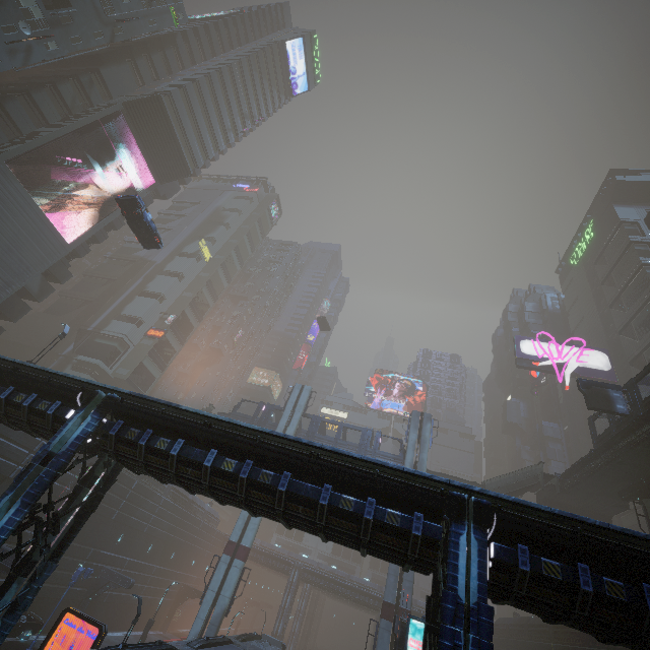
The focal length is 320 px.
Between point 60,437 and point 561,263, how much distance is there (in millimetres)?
94543

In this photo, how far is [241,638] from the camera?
73.7 feet

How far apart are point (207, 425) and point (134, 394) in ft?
9.47

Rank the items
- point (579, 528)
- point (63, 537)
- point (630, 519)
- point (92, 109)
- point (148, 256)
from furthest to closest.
point (148, 256)
point (630, 519)
point (92, 109)
point (63, 537)
point (579, 528)

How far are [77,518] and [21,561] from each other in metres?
1.88

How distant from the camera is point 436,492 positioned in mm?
9367

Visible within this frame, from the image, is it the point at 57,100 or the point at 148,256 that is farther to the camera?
the point at 148,256

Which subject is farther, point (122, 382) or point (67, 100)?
point (122, 382)

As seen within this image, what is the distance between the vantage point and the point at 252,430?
36.2 ft

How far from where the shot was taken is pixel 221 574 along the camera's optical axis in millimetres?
27781

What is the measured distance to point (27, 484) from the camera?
434 inches

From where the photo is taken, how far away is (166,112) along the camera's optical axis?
38500 mm

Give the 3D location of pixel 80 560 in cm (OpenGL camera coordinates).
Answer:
(-2118, -2039, -2819)

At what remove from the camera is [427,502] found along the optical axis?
362 inches

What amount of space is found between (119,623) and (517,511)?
44.8 meters

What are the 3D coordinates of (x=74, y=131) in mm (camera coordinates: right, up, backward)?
(-35338, 27310, -45875)

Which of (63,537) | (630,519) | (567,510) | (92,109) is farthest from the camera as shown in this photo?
(630,519)

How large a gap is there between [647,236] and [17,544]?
78.0m

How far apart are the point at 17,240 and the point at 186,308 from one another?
31.6m

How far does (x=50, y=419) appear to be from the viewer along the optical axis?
41.0ft

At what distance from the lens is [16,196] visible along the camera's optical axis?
28.7 meters

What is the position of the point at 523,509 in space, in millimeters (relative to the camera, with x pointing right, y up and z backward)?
(5503, -5109, -9008)

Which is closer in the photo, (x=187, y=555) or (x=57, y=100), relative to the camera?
(x=57, y=100)
